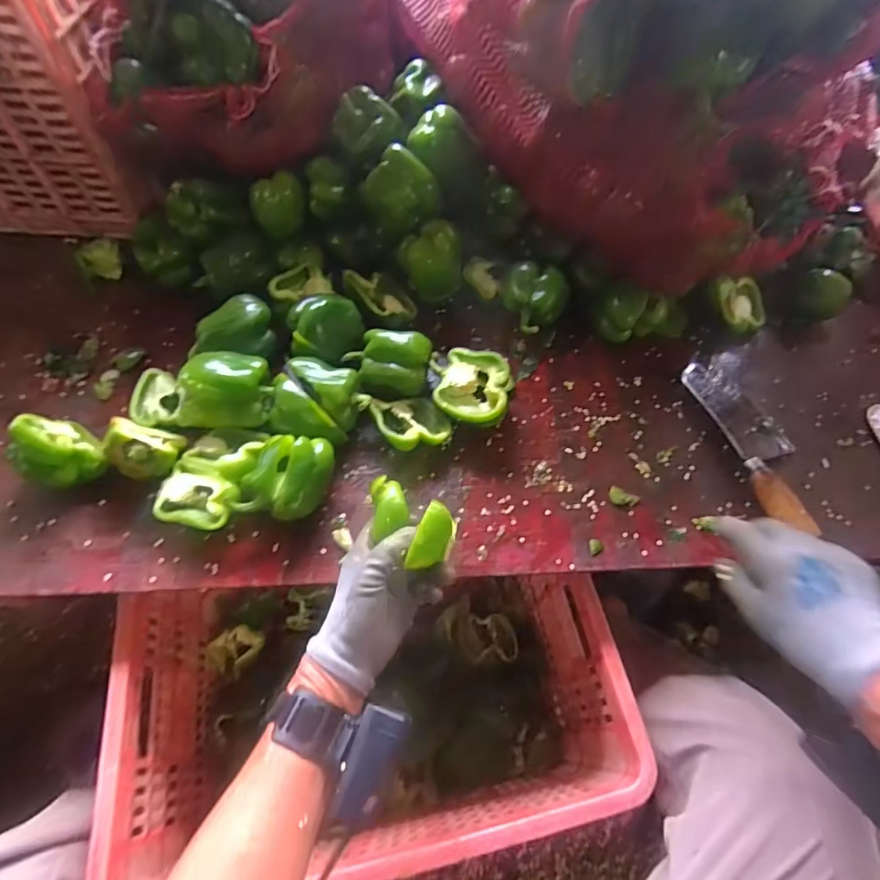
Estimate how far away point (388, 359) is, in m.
0.574
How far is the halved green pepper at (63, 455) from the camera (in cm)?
51.1
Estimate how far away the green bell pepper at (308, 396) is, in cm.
56.0
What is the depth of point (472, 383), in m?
0.548
